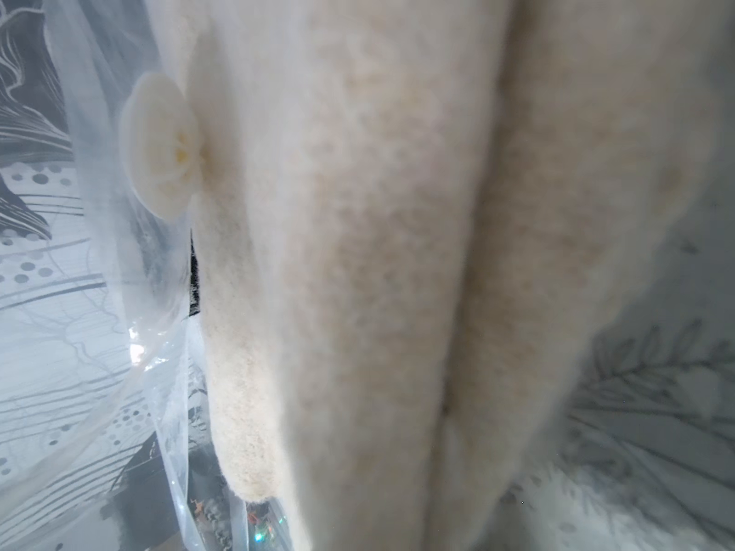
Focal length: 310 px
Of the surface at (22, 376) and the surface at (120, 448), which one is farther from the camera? The surface at (120, 448).
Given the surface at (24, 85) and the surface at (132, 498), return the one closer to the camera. The surface at (132, 498).
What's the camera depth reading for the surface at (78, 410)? 62.8 centimeters.
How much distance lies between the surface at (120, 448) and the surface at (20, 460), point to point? 14.4 centimeters.
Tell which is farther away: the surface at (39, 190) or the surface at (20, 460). The surface at (20, 460).
